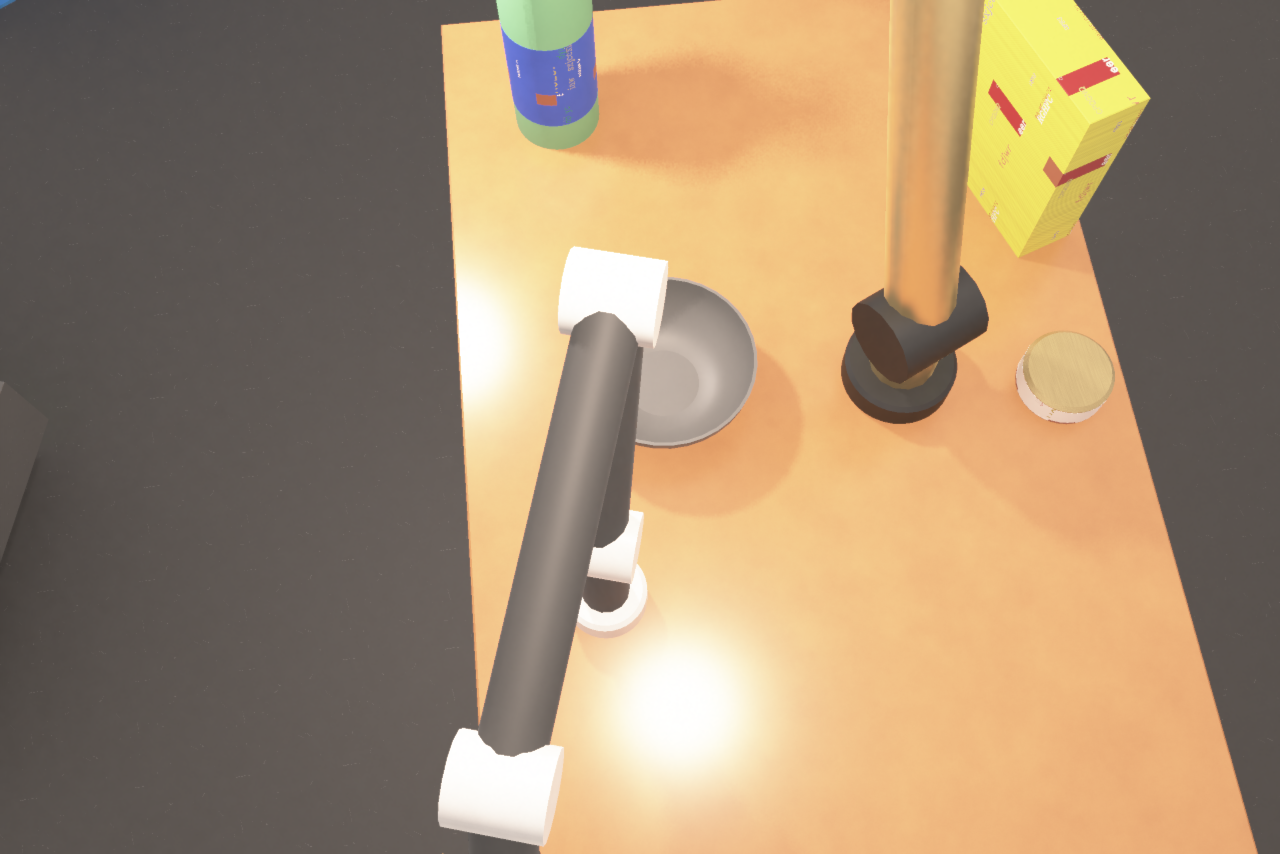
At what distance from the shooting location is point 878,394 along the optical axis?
113.4 cm

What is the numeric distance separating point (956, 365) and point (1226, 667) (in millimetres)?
1174

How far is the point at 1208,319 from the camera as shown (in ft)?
7.384

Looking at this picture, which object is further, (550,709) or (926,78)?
(926,78)

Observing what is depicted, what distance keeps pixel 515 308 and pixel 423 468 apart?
0.995 m

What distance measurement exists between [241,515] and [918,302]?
4.807ft

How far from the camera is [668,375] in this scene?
46.35 inches

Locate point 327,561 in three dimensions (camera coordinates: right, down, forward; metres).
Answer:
(-0.531, 0.229, 2.090)

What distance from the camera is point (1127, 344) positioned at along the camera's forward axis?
223.3cm

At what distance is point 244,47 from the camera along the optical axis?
98.79 inches

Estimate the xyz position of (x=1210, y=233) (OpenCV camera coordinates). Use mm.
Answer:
(1077, -365, 2320)

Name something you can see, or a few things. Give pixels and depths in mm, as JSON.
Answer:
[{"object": "can", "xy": [1065, 377], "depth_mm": 1139}]

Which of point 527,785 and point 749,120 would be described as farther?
point 749,120

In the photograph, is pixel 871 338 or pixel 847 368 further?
pixel 847 368

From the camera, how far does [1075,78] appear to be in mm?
1042

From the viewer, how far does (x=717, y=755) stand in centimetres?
104.5

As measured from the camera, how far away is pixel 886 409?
1.132 m

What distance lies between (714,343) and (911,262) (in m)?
0.254
